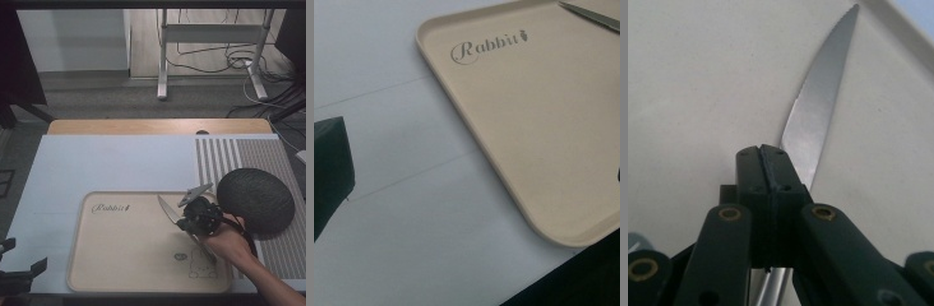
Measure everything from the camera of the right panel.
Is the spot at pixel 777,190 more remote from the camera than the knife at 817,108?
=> No
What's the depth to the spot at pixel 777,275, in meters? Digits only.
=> 0.110
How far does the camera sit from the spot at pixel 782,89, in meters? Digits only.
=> 0.155
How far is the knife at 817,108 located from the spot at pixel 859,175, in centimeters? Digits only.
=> 4.1
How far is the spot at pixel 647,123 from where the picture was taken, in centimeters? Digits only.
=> 14.2
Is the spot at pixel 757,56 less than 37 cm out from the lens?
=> Yes
